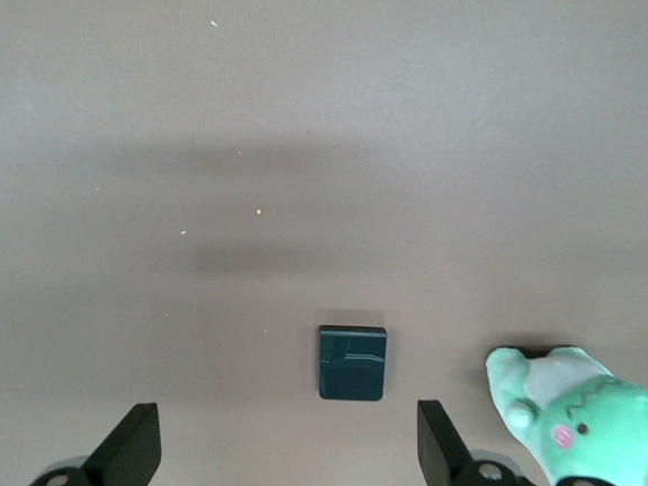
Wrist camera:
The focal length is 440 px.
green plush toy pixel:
[586, 424]
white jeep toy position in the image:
No white jeep toy visible.
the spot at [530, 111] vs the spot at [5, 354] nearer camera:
spot at [530, 111]
